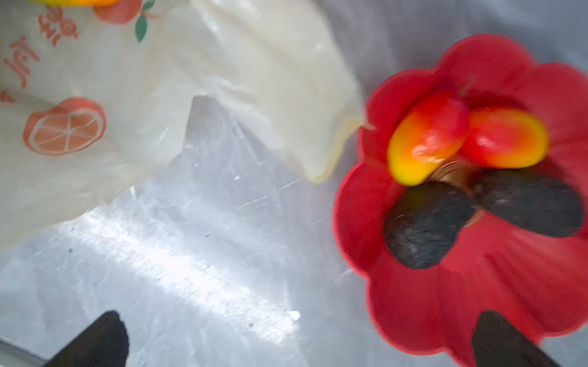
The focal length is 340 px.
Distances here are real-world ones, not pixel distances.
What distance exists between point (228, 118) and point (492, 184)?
23.4 centimetres

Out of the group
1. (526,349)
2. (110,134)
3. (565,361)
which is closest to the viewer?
(526,349)

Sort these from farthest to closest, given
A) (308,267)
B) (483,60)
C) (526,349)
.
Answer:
(308,267)
(483,60)
(526,349)

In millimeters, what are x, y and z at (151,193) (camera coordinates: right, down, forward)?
(-122, 6, 303)

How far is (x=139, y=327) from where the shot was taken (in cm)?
32.0

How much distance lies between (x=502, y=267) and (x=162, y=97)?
0.344 meters

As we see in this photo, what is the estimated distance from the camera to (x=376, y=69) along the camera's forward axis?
0.301 meters

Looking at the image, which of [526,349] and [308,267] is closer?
[526,349]

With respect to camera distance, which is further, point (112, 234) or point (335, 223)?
point (112, 234)

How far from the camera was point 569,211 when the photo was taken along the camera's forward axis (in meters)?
0.279

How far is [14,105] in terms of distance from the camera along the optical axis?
280mm

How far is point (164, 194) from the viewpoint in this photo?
304 mm

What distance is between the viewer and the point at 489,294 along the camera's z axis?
0.326 m

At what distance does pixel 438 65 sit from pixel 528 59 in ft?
0.247

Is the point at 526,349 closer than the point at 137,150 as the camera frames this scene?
Yes

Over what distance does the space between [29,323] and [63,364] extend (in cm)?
29.8

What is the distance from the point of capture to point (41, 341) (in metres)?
0.316

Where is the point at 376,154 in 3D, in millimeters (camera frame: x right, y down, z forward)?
(70, -24, 287)

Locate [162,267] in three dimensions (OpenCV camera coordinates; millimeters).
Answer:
(-113, 66, 314)

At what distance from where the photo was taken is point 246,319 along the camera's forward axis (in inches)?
12.90

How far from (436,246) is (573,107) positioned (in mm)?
166

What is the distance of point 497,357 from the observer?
8.9 centimetres
